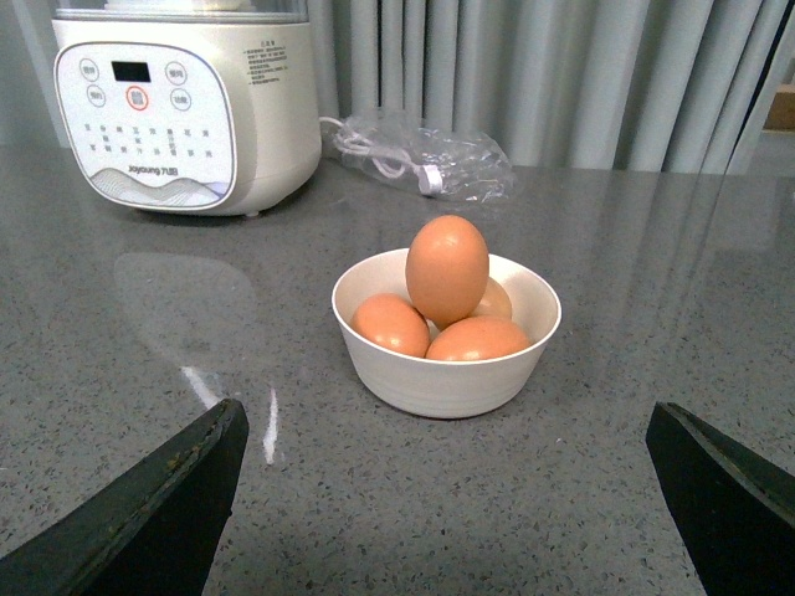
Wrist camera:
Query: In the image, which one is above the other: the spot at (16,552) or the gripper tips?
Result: The gripper tips
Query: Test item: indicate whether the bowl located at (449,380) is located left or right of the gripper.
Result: Right
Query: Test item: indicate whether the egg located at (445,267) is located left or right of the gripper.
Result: Right
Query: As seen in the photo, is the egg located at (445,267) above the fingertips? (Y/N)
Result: Y
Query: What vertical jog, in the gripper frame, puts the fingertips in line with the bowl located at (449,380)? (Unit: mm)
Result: 71 millimetres down
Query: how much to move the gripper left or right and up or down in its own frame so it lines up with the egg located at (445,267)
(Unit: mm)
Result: 14 millimetres right, then 35 millimetres down
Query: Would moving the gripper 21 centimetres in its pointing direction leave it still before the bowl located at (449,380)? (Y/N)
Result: N
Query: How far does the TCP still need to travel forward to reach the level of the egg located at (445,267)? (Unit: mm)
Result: 140 millimetres
